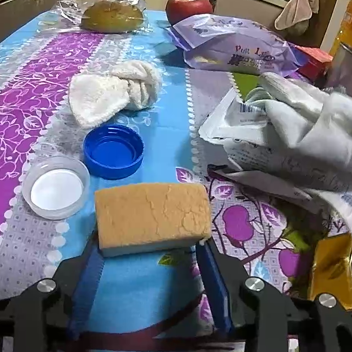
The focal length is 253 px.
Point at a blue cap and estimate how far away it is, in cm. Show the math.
Location: (112, 151)
Edge pixels: (82, 147), (143, 156)
Size in pixels = √((143 - 82)² + (156 - 147)²) = 62 px
Actual size ≈ 4.1 cm
Distance = focal length · actual size / size in pixels = 253 · 4.1 / 62 = 16.7 cm
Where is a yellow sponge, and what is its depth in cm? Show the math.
Location: (150, 213)
Edge pixels: (96, 223), (210, 209)
Size in pixels = √((210 - 96)² + (223 - 209)²) = 115 px
Actual size ≈ 5.1 cm
Distance = focal length · actual size / size in pixels = 253 · 5.1 / 115 = 11.2 cm
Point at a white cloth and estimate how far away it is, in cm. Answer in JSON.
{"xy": [114, 90], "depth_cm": 17.2}
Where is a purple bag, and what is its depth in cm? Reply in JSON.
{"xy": [235, 44], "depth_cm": 25.8}
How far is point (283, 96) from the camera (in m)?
0.142
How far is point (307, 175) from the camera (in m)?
0.134
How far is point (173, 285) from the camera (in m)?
0.121
